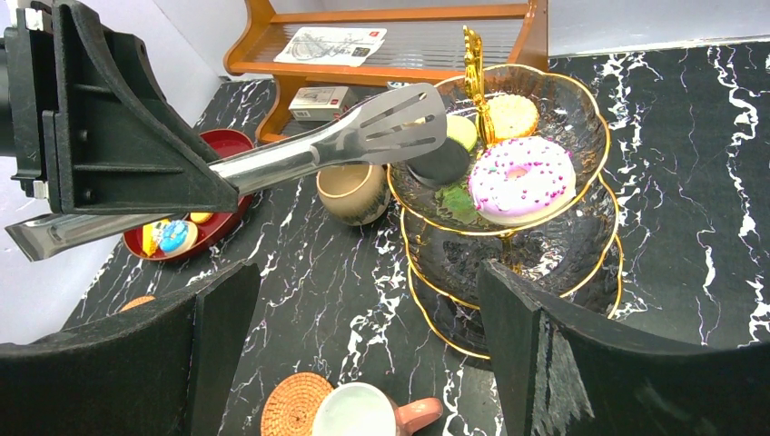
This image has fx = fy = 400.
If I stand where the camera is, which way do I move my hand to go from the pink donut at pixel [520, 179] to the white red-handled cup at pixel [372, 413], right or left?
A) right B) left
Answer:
B)
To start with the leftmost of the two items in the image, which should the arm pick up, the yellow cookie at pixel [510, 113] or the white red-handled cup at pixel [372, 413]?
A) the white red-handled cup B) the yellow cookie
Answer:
A)
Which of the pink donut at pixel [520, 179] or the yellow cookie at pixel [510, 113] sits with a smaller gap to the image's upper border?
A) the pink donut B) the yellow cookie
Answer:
B)
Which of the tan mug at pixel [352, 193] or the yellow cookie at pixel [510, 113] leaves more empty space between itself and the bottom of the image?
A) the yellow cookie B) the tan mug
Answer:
A)
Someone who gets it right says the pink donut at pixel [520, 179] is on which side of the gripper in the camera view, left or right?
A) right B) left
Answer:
A)
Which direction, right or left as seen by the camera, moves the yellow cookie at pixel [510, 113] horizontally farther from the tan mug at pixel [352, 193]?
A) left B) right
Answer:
B)
